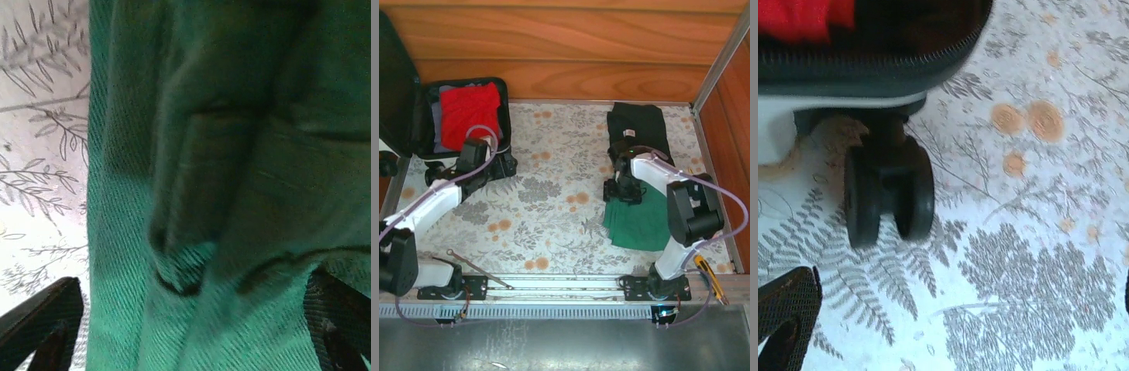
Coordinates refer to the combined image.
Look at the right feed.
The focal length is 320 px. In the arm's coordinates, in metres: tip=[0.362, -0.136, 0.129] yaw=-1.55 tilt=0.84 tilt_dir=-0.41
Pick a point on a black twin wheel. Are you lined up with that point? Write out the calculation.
Black twin wheel: pixel (888, 193)
Going straight down, the gripper lands at: (890, 275)
Error right in the picture ≈ -0.014 m
Error up in the picture ≈ 0.040 m
Picture right, in the arm's axes = (cos(yaw), sin(yaw)) = (cos(-1.55), sin(-1.55)) = (0.021, -1.000)
Picture up, in the arm's axes = (-sin(yaw), cos(yaw)) = (1.000, 0.021)
Move = error right × picture right + error up × picture up = -0.014 × (0.021, -1.000) + 0.040 × (1.000, 0.021) = (0.040, 0.015) m
Target = tip + move = (0.362, -0.136) + (0.040, 0.015) = (0.402, -0.121) m
Length of the move = √(0.040² + 0.015²) = 0.043 m
Lined up (within 0.02 m)? 0.043 ≥ 0.02, so no
